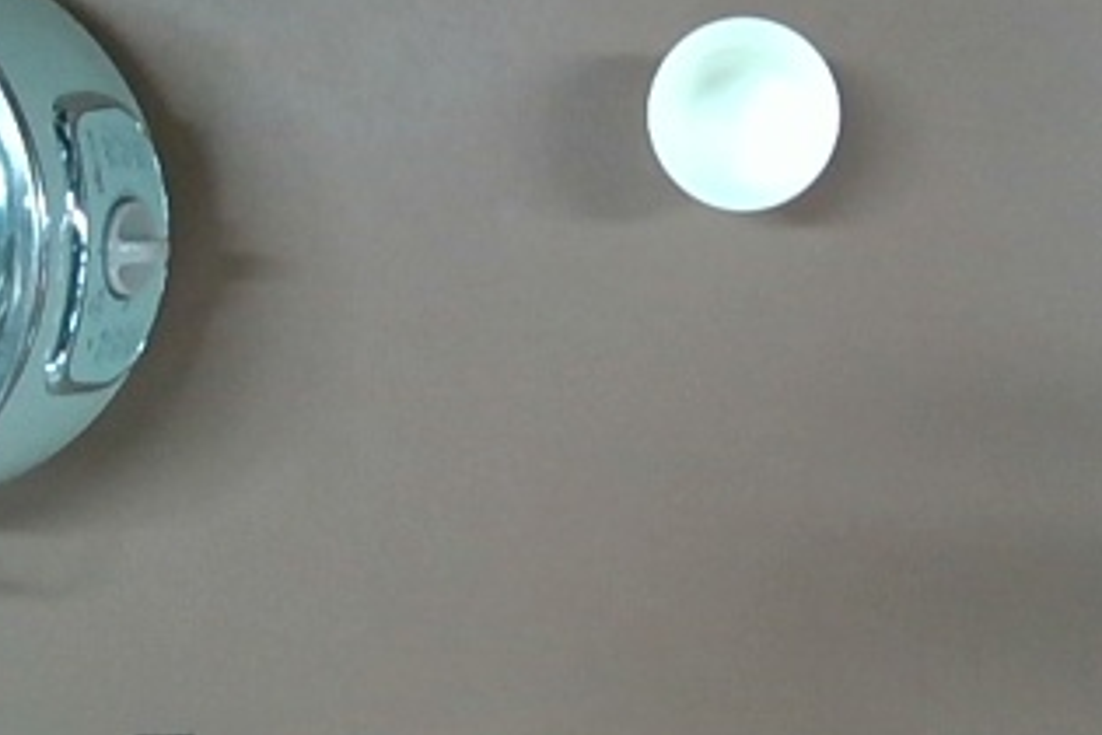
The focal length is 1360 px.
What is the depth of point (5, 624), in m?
0.649
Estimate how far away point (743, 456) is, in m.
0.643
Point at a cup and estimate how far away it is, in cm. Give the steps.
Position in the image: (739, 113)
Endpoints: (743, 19), (743, 211)
Span in pixels = 211 - 19 = 192 px
Physical span ≈ 7.8 cm
Depth = focal length × physical span / span in pixels = 1360 × 7.8 / 192 = 55.2 cm
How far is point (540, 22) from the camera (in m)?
0.627
